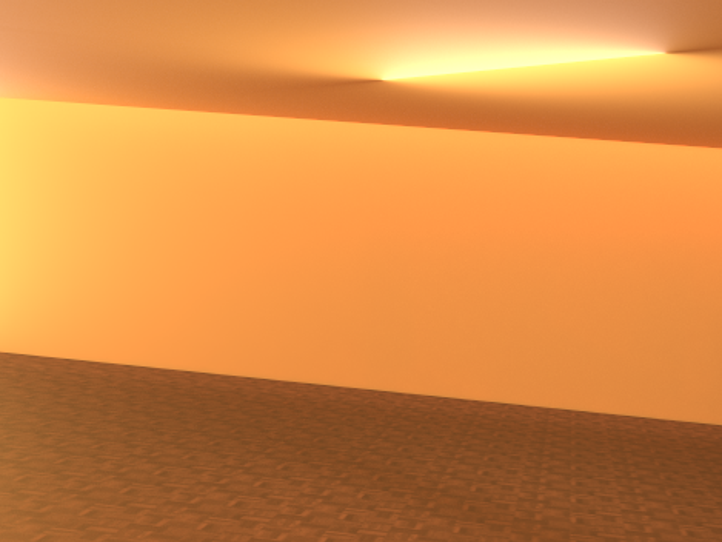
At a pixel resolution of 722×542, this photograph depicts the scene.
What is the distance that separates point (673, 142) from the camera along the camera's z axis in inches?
319

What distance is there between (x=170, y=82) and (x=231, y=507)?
8.93 ft

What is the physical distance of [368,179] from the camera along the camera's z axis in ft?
29.6

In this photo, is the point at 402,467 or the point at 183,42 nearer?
the point at 183,42

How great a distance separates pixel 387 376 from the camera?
9018 millimetres

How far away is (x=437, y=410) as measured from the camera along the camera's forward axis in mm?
8256

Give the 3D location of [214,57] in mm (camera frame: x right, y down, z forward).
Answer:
(-609, -886, 5712)

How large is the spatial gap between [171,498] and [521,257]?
4294mm

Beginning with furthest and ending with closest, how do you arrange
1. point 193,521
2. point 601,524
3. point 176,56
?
1. point 176,56
2. point 601,524
3. point 193,521

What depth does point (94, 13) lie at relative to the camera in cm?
469

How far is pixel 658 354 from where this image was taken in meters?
8.75

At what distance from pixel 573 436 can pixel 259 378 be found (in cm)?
243

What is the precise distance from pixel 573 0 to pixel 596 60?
1174mm

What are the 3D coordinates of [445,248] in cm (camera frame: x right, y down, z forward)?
(55, -14, 894)

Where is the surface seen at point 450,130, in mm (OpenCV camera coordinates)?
(580, -914, 8927)

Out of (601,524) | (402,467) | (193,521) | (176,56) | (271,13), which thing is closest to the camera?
(271,13)

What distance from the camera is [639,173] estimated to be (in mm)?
8745

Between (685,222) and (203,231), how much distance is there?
316 cm

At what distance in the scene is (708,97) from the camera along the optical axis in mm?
5692

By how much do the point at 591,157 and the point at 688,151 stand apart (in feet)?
1.99

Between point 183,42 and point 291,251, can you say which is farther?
point 291,251

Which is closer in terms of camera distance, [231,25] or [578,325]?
[231,25]

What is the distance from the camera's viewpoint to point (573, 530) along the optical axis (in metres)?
5.09
